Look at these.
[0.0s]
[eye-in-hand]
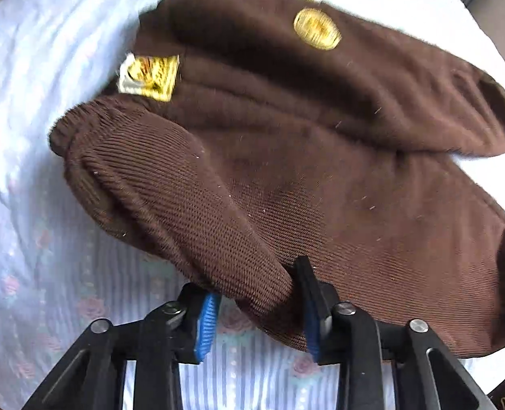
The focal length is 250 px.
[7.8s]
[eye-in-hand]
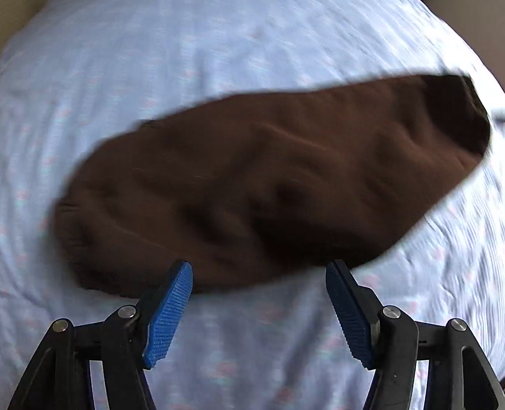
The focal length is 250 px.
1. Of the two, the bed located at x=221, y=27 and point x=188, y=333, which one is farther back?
bed located at x=221, y=27
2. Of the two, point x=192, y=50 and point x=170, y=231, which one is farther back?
point x=192, y=50
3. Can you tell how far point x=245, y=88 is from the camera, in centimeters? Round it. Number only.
28
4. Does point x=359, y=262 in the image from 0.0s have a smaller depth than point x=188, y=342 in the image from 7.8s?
Yes
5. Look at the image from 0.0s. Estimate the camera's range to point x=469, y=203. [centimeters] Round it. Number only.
18
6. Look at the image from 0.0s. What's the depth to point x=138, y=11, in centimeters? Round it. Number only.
18
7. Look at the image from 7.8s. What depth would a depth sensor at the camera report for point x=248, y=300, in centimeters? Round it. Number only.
21
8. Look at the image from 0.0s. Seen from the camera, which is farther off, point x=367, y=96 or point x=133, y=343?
point x=367, y=96
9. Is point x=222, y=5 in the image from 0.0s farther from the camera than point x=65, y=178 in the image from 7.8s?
No
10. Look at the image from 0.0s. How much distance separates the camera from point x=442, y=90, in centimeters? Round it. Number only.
18
